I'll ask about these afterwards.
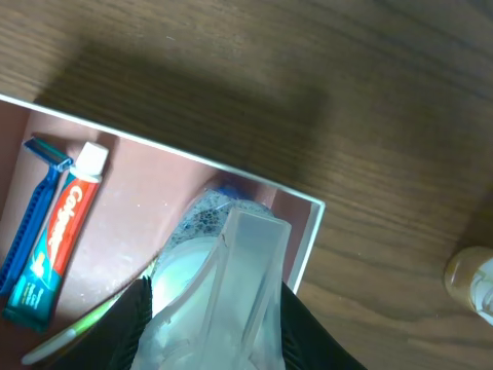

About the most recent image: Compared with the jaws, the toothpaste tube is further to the left in the image.
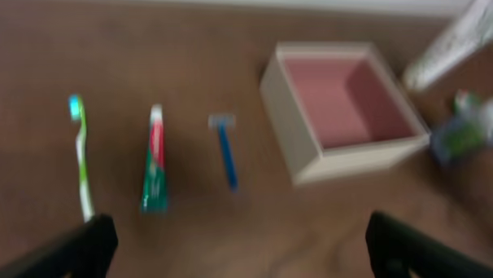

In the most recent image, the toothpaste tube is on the left.
